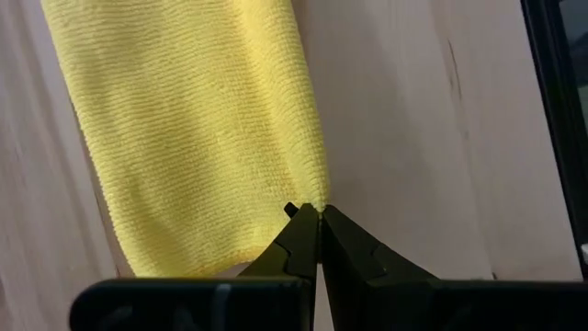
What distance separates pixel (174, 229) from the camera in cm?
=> 12.0cm.
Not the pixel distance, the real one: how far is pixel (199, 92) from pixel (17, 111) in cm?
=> 7.6cm.
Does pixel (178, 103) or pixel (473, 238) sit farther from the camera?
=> Pixel (473, 238).
